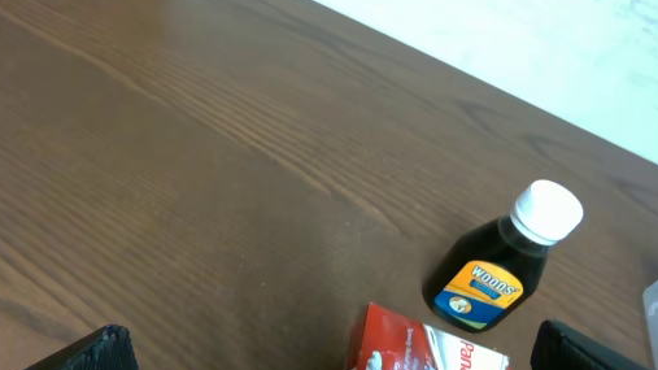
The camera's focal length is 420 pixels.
Q: Would nudging the camera rightward bring the bottle at pixel (483, 281) closer to the middle of the view?
A: Yes.
Q: If pixel rows were numbered from the bottom of the photo upward, which of the white cap at pixel (547, 213) or the bottle at pixel (483, 281) would sit on a higher-numbered row?
A: The white cap.
